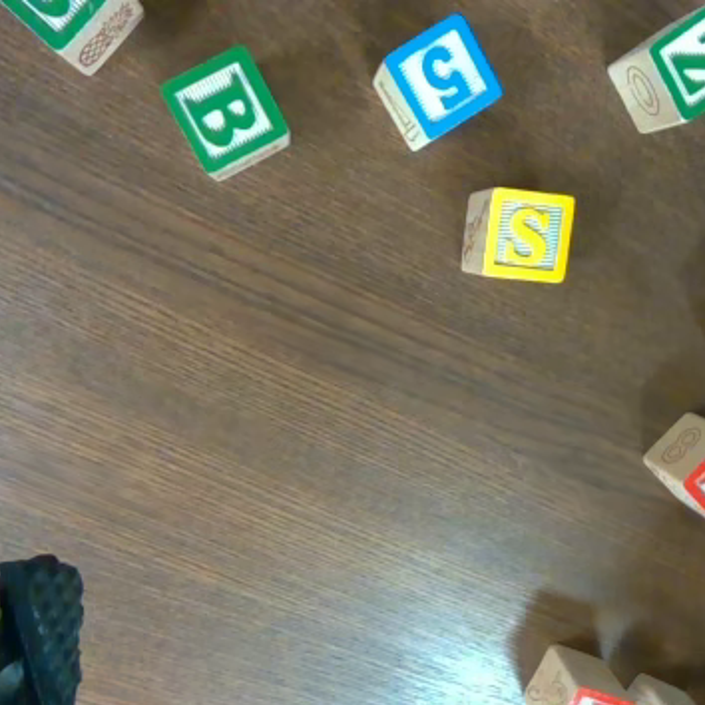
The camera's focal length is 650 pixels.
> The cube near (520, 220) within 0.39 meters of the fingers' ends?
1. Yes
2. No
1
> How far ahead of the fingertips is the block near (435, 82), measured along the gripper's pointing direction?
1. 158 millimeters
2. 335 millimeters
1
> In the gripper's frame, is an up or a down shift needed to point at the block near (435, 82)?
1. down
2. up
2
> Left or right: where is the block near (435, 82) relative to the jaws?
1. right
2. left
1
